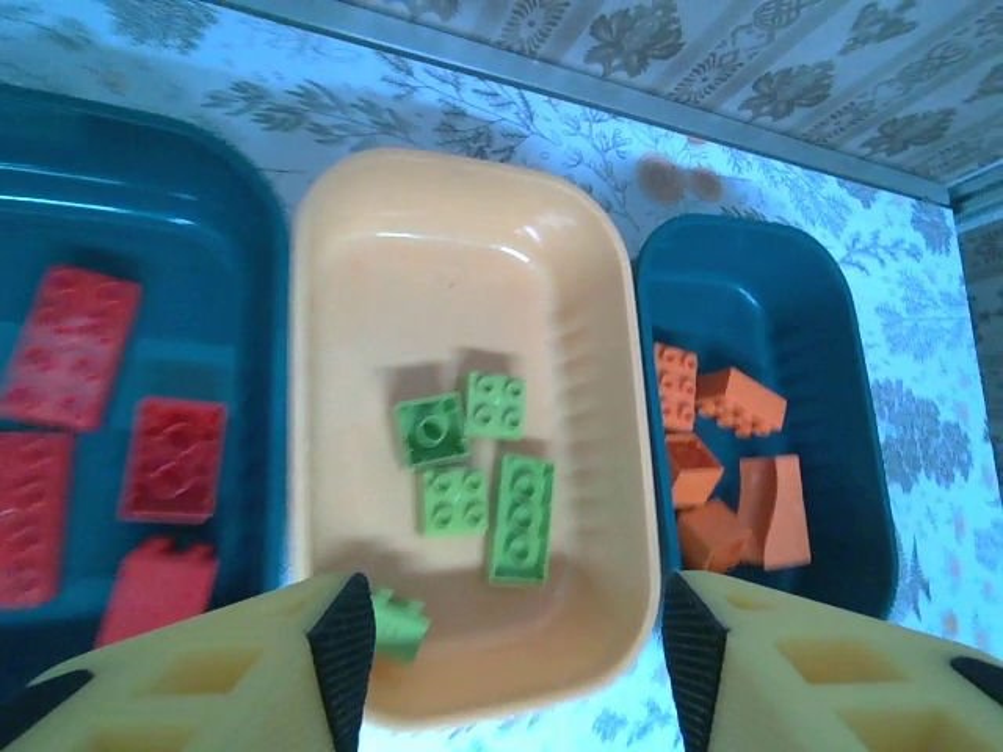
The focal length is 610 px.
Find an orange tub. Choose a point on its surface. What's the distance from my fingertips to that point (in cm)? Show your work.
Where the fingertips would meet: at (518, 600), depth ≈ 9.4 cm
Orange tub: at (455, 204), depth ≈ 31.4 cm
Ahead = object depth − fingertip depth = 31.4 − 9.4 = 22.0 cm
Right of the fingertips ≈ -2.8 cm
Down from the fingertips ≈ -12.3 cm
Total distance = √(ahead² + right² + down²) = √(22.0² + (-2.8)² + (-12.3)²) = 25.4 cm
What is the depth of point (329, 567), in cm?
28.5
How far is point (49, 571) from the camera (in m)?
0.228
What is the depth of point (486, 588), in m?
0.315
